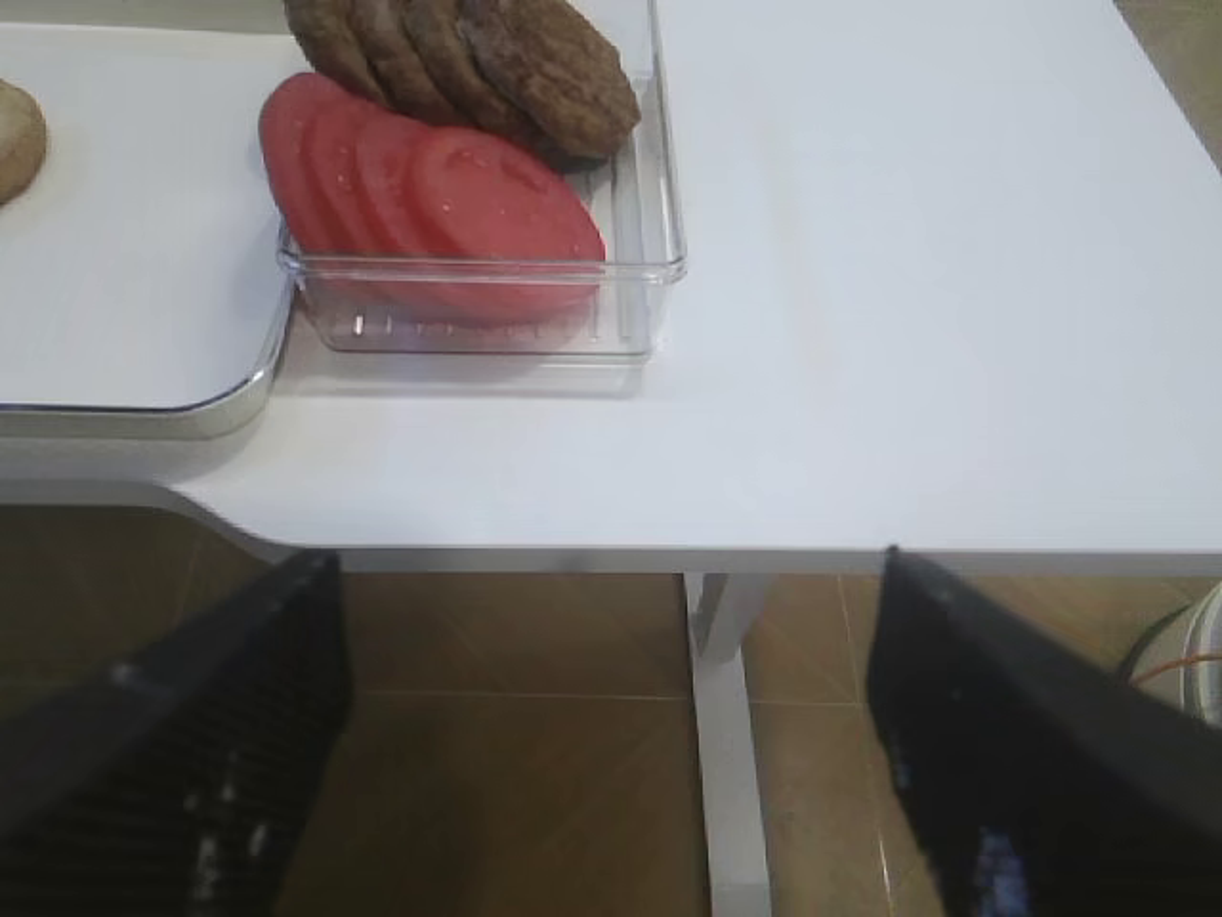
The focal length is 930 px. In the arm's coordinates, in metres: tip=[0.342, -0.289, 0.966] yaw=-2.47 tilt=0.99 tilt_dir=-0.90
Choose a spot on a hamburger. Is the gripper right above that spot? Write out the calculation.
Hamburger: at (14, 136)
Where the gripper would land: (607, 856)
Error right in the image: about -0.230 m
Error up in the image: about 0.251 m
Image right, in the arm's axes = (cos(yaw), sin(yaw)) = (cos(-2.47), sin(-2.47)) = (-0.783, -0.622)
Image up, in the arm's axes = (-sin(yaw), cos(yaw)) = (0.622, -0.783)
Move = error right * image right + error up * image up = -0.230 * (-0.783, -0.622) + 0.251 * (0.622, -0.783) = (0.336, -0.053) m
New position = tip + move = (0.342, -0.289) + (0.336, -0.053) = (0.678, -0.342) m
Length of the move = sqrt(0.336^2 + (-0.053)^2) = 0.340 m
Lined up (within 0.02 m)? 0.340 >= 0.02, so no
